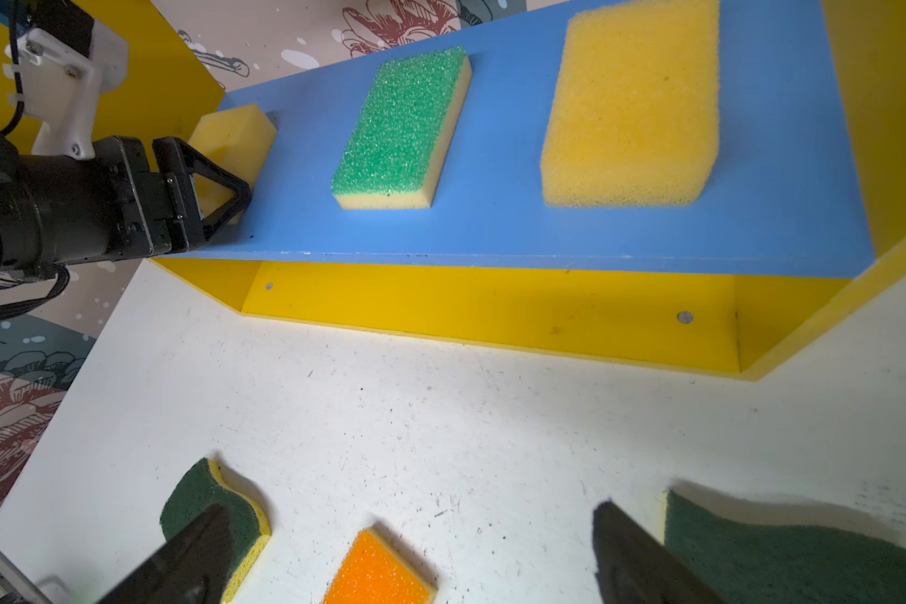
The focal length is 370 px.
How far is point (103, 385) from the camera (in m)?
0.52
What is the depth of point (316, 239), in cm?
25.7
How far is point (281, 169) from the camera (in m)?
0.31
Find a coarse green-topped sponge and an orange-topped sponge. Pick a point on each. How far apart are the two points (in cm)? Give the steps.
Coarse green-topped sponge: at (389, 169), depth ≈ 22.7 cm
Orange-topped sponge: at (379, 598), depth ≈ 26.3 cm
Difference across the image ≈ 27.6 cm
Depth difference = 26.3 − 22.7 = 3.6 cm
Distance = √(difference across the image² + depth difference²) = √(27.6² + 3.6²) = 27.8 cm
